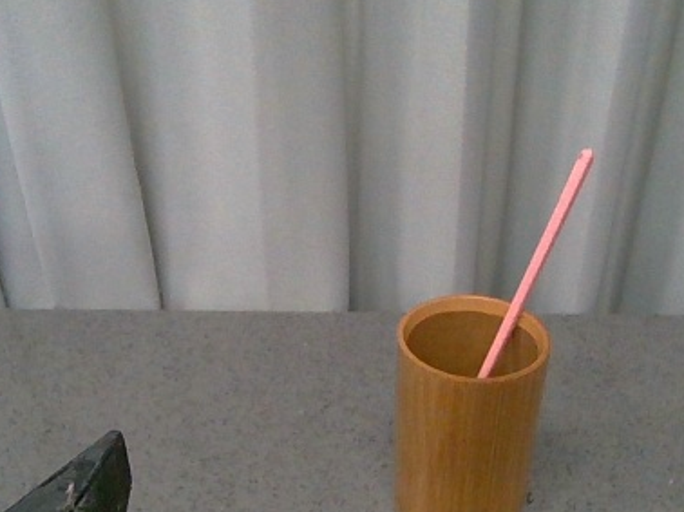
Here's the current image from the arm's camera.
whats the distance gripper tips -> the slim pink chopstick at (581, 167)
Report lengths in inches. 12.9in
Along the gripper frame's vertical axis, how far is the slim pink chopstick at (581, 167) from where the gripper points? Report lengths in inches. 2.7in down
